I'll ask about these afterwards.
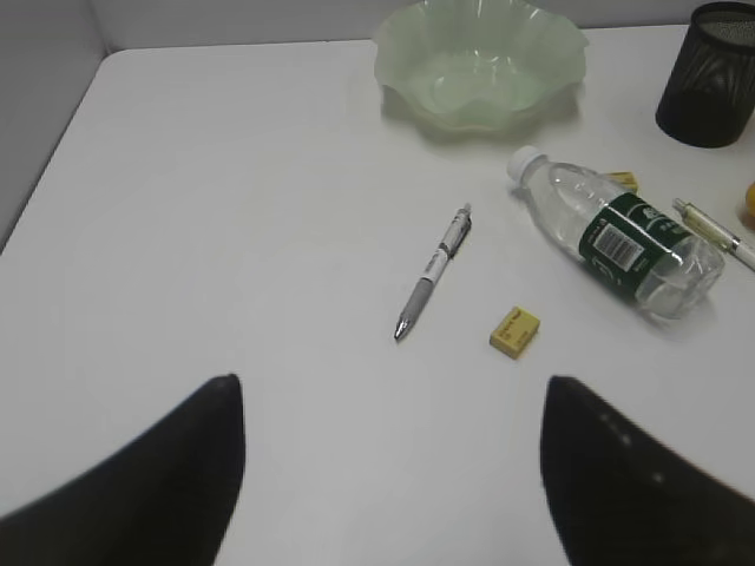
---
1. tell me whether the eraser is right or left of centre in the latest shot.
right
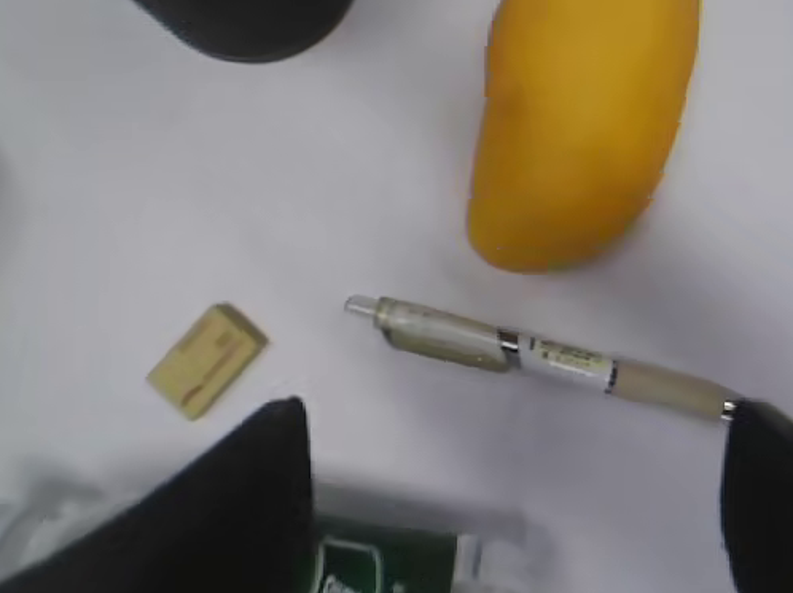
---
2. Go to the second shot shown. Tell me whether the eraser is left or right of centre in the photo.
left
